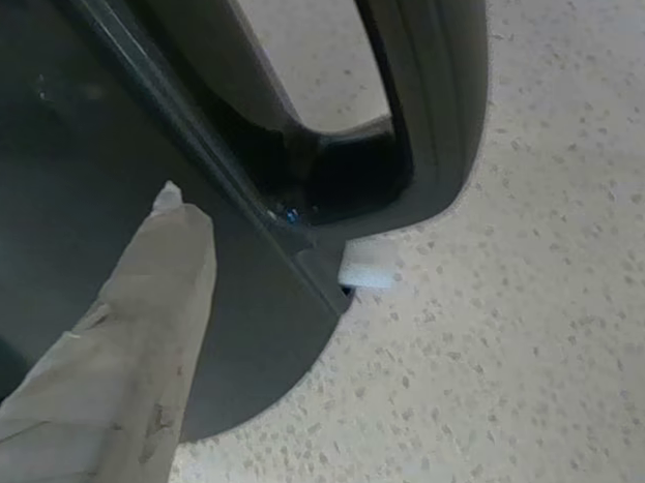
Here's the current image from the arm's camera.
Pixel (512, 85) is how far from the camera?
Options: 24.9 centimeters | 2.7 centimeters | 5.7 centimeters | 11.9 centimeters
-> 24.9 centimeters
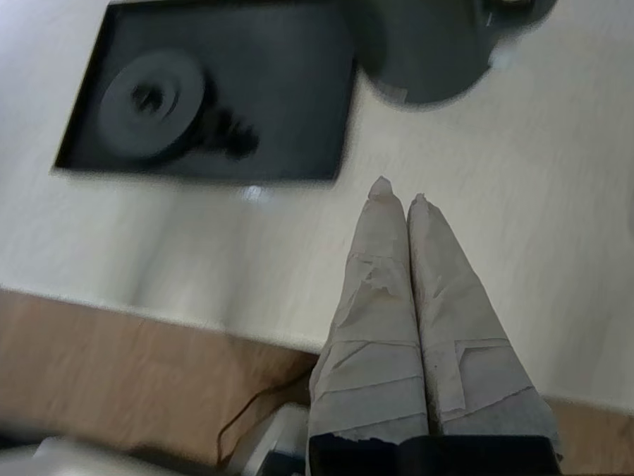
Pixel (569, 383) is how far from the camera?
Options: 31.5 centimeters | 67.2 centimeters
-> 31.5 centimeters
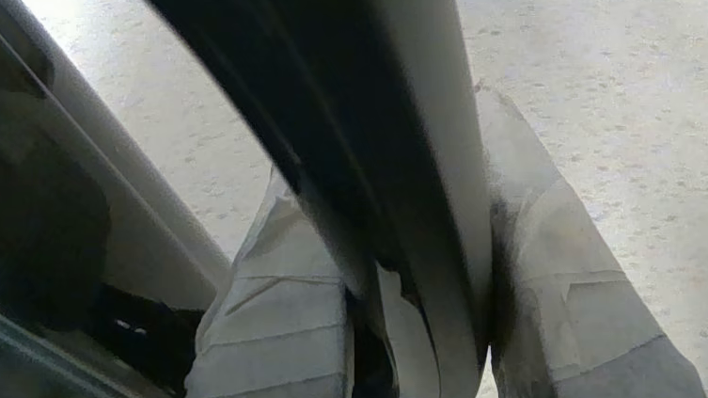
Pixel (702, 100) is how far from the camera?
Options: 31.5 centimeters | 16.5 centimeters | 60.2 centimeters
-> 31.5 centimeters
